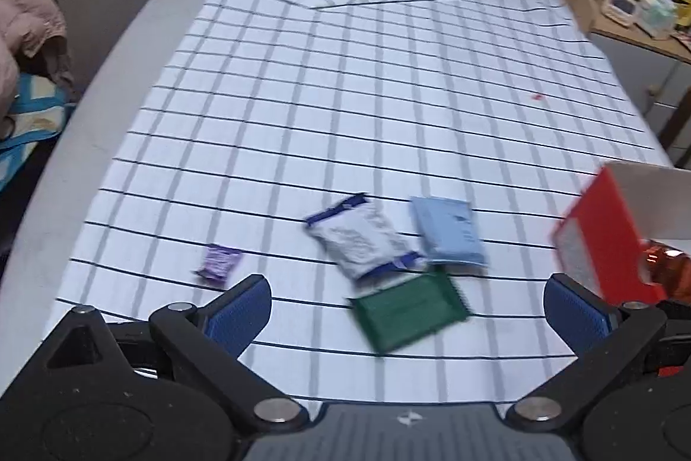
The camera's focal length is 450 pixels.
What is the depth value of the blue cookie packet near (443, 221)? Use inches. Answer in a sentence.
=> The blue cookie packet near (443, 221) is at a depth of 15.7in.
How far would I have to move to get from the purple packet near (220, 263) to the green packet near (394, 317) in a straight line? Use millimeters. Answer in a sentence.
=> A string stretched from the purple packet near (220, 263) to the green packet near (394, 317) would measure 144mm.
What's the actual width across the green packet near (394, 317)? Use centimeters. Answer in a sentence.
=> The green packet near (394, 317) is roughly 4.7cm across.
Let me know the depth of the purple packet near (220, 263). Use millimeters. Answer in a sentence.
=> The purple packet near (220, 263) sits 325mm from the camera.
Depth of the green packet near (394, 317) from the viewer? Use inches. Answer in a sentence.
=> The distance between the lens and the green packet near (394, 317) is 13.0in.
